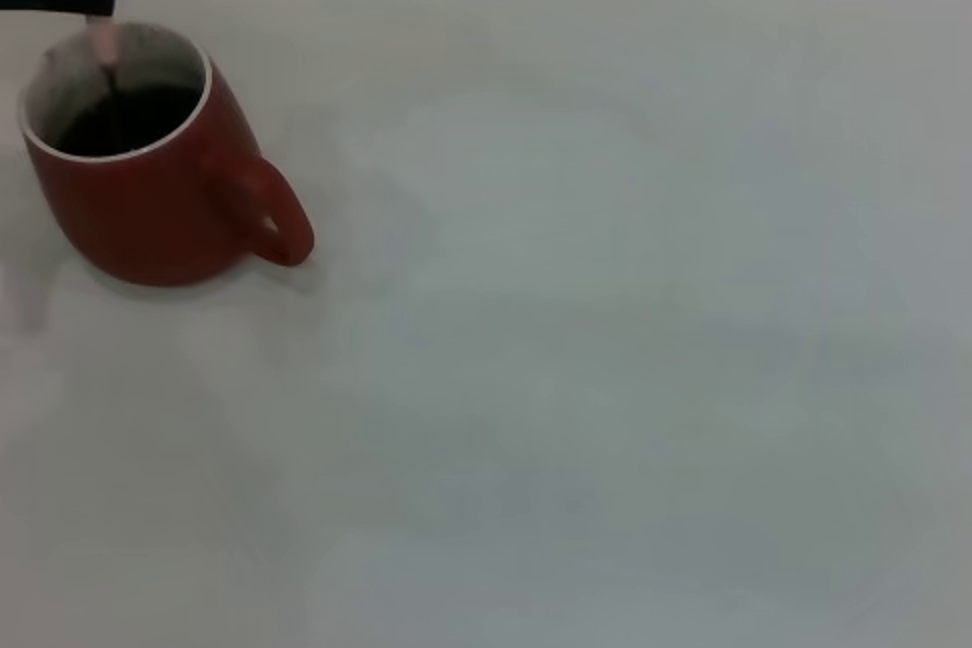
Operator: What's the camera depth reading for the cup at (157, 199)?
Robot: 52.7 cm
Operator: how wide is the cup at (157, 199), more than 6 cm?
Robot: yes
